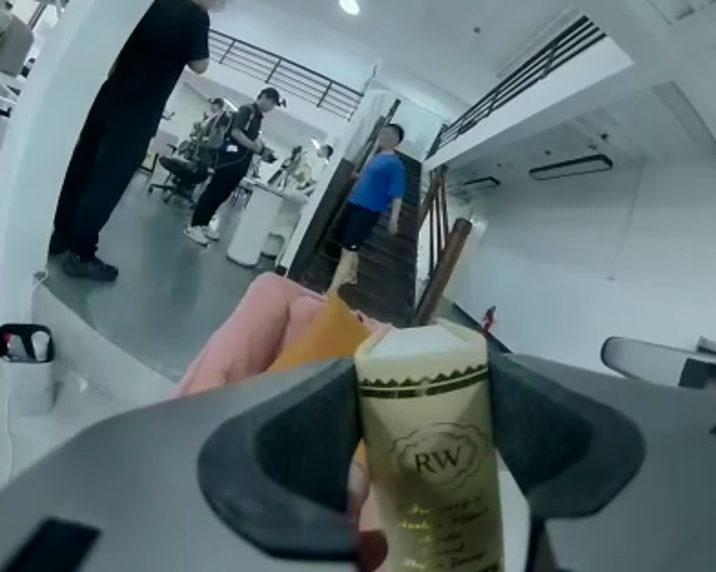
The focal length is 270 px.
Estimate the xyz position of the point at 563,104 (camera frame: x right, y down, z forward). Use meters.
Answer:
(1.541, -1.343, 1.401)

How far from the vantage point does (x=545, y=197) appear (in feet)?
10.094

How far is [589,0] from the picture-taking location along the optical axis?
0.549 metres

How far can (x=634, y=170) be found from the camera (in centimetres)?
171.3

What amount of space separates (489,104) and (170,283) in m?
4.525

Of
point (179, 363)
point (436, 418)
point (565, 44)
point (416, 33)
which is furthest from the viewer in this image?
point (416, 33)

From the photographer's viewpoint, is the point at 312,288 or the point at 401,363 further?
the point at 312,288

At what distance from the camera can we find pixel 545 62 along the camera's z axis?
73.89 inches

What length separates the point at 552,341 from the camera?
247.1 centimetres

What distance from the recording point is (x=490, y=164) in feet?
12.396

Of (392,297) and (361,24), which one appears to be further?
(361,24)

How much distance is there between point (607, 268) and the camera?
197.1cm

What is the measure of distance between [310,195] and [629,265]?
10.136 ft

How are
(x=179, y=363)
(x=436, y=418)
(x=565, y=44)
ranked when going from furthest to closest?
(x=565, y=44), (x=179, y=363), (x=436, y=418)

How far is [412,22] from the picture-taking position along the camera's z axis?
4.131 m

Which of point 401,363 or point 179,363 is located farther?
point 179,363

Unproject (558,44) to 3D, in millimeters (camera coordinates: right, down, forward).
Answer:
(2038, -2498, 1659)

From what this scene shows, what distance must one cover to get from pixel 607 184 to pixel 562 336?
5.779 ft

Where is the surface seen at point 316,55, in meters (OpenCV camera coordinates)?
(-1.277, -5.361, 5.186)

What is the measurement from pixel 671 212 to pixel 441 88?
21.679 ft

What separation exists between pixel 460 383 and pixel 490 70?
724.6 centimetres

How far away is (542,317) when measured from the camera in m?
2.707

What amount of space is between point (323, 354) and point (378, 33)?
7.457m
